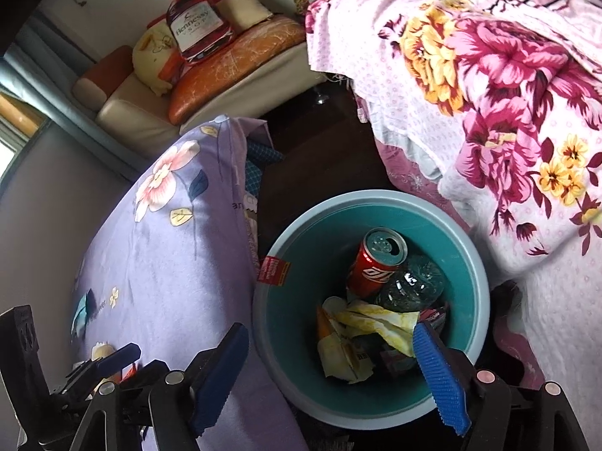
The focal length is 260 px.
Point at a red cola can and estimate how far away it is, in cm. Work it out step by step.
Pixel: (375, 267)
Edge pixels: (356, 257), (395, 272)
Apparent size = sqrt((395 - 356)**2 + (272 - 257)**2) = 42 px
Actual size ~ 4.9 cm
Depth = focal length * actual size / apparent size = 260 * 4.9 / 42 = 30.3 cm
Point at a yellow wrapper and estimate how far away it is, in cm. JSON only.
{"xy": [377, 319], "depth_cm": 30.8}
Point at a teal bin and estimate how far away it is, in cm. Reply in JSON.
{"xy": [469, 257], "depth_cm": 20.6}
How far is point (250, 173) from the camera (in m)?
0.440
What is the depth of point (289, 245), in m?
0.286
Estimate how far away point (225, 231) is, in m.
0.279
